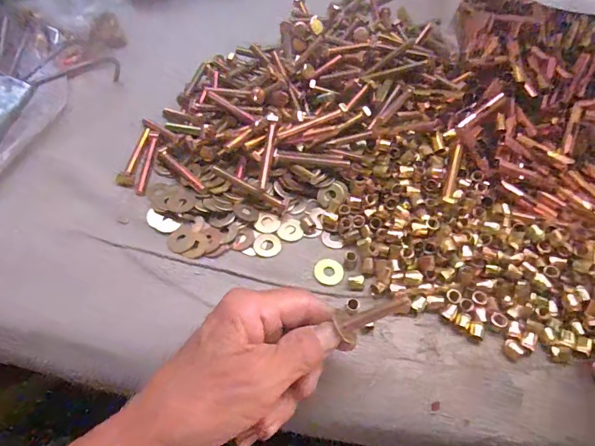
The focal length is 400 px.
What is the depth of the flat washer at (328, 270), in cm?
29.3
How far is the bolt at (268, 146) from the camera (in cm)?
31.8
